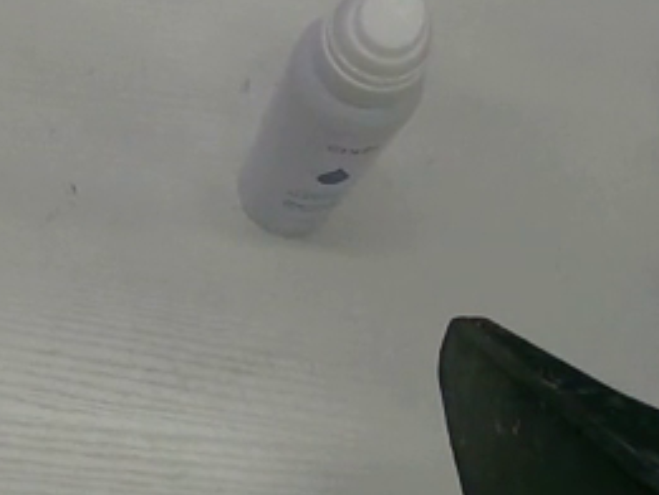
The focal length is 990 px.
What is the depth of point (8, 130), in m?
0.421
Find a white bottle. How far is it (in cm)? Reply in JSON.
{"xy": [352, 82], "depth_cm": 28.8}
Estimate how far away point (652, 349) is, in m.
0.416
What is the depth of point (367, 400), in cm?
40.0
